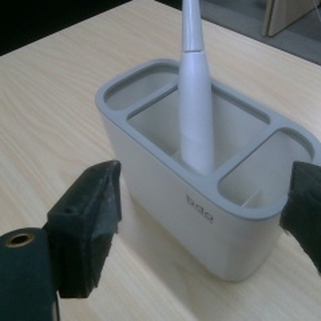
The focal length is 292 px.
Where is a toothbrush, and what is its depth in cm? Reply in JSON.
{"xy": [195, 112], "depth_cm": 19.7}
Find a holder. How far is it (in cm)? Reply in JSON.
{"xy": [209, 201], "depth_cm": 14.7}
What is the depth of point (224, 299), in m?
0.222
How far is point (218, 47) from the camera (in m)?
0.442
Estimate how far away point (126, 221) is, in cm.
26.4
